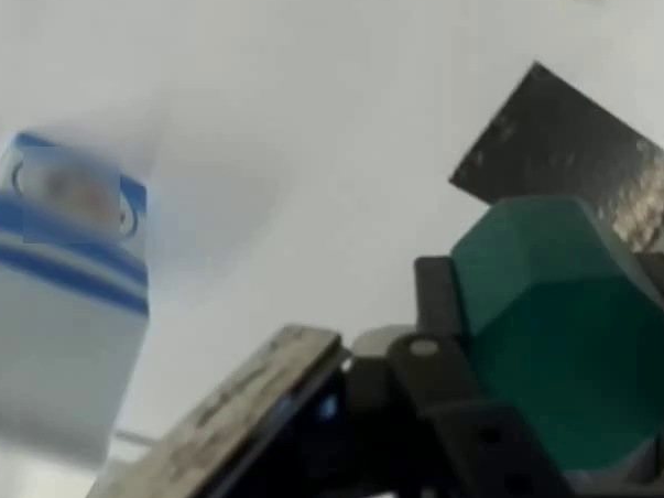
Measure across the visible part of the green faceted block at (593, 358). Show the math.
Real size ≈ 5.4 cm
Endpoints: (472, 228), (663, 433)
Apparent size = √((663 − 472)² + (433 − 228)²) = 280 px
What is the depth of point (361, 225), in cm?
27.1
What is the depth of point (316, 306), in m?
0.279
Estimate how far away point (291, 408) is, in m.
0.108
